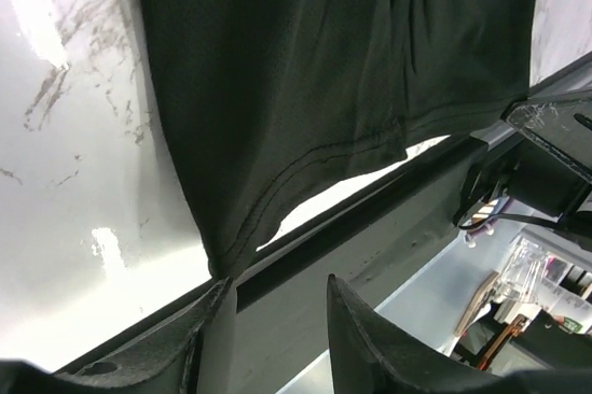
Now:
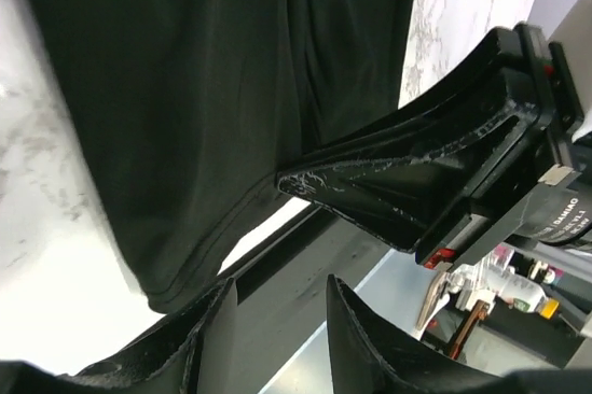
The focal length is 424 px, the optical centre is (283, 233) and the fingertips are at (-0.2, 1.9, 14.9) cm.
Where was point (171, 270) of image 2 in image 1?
[231, 232]
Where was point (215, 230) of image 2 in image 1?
[266, 193]
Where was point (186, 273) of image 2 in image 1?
[242, 239]
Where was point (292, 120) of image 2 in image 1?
[384, 70]
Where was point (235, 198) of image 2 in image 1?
[292, 158]
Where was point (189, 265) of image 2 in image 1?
[244, 230]
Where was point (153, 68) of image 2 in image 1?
out of view
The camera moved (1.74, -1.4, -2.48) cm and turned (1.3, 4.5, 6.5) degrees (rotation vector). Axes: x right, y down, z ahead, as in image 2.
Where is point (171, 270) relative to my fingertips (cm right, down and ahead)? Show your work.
Same point in image 1: (231, 232)
Lens distortion: small
With the camera's turn undone = (231, 232) rotated by (-1.3, -4.5, -6.5) degrees = (198, 250)
Disparity in x = 198 - 171 = 27 px
Pixels from centre = 198 - 283 = -85 px
Depth = (focal length * move right - pixels from centre * move ahead) / disparity = (424 * 1.74 - (-85) * (-2.48)) / 27 = (737.76 - 210.8) / 27 = 526.96 / 27 = 19.5 cm
Right of the camera = (x - centre x) * depth / focal length = (171 - 283) * 19.5 / 424 = -5.2 cm
Down from the camera = (y - centre y) * depth / focal length = (270 - 233) * 19.5 / 424 = 1.7 cm
Offset = (right, down, depth) - fingertips = (-5.2, 1.7, 19.5) - (-0.2, 1.9, 14.9) = (-5.0, -0.2, 4.6) cm
Between the fingers? no
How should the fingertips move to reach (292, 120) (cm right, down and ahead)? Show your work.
Same point in image 1: (384, 70)
Lens distortion: small
With the camera's turn undone = (384, 70) rotated by (-1.3, -4.5, -6.5) degrees = (331, 75)
Disparity in y = 75 - 120 = -45 px
Pixels from centre = 75 - 233 = -158 px
Depth = (focal length * move down - pixels from centre * move ahead) / disparity = (424 * (-1.4) - (-158) * (-2.48)) / (-45) = (-593.6 - 391.84) / (-45) = -985.44 / (-45) = 21.9 cm
Right of the camera = (x - centre x) * depth / focal length = (292 - 283) * 21.9 / 424 = 0.5 cm
Down from the camera = (y - centre y) * depth / focal length = (120 - 233) * 21.9 / 424 = -5.8 cm
Offset = (right, down, depth) - fingertips = (0.5, -5.8, 21.9) - (-0.2, 1.9, 14.9) = (0.7, -7.7, 7.0) cm
Between the fingers? no
